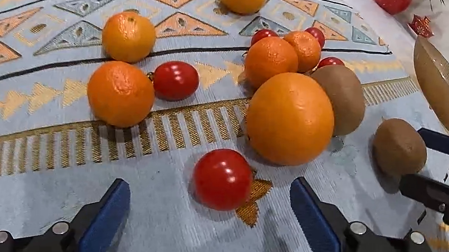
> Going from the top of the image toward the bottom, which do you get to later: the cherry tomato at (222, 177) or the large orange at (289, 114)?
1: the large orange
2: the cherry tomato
2
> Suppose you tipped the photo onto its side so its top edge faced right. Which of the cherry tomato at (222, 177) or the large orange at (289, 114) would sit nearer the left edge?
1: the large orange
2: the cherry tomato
2
